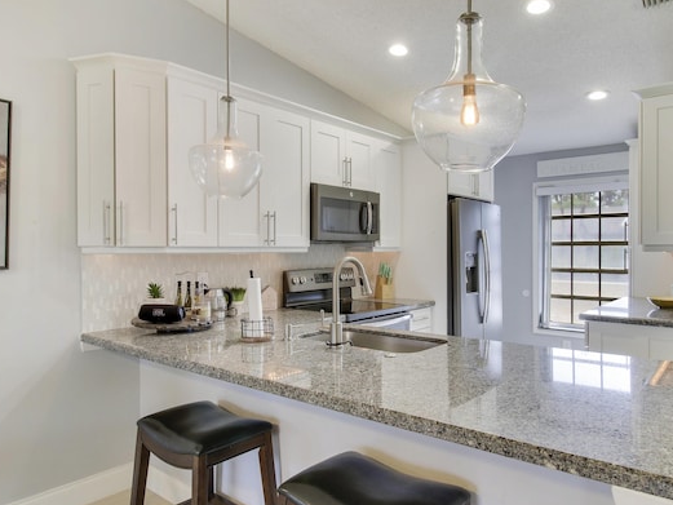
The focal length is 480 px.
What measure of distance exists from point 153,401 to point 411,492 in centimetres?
195

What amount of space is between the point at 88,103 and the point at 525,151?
4.40 metres

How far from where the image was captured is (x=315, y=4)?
2.90m

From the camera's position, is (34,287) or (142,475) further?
(34,287)

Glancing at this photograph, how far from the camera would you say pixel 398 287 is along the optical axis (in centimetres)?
438

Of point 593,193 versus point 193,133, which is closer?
point 193,133

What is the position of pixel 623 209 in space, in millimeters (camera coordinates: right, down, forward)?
(3053, -454, 4961)

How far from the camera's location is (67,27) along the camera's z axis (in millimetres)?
2593

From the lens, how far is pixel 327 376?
155 cm

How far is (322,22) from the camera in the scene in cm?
310

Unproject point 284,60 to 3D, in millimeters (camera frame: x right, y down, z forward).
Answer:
(-397, -1490, 3704)

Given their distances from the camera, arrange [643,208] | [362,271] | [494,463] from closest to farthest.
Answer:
[494,463] → [362,271] → [643,208]

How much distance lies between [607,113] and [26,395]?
15.0ft

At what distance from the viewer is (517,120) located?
1424 millimetres

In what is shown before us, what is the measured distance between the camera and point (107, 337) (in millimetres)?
2445

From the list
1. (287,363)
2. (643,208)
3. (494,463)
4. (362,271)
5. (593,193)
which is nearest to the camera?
(494,463)

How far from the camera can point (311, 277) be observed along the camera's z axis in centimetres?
388

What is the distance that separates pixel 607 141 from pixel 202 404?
4.64 meters

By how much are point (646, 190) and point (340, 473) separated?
2668 mm

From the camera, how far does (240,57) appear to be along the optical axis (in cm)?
342

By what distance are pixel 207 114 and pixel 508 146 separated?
1.91 meters

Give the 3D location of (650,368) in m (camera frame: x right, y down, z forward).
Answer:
(1.08, 0.40, 1.60)

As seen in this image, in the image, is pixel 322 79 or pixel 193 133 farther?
pixel 322 79
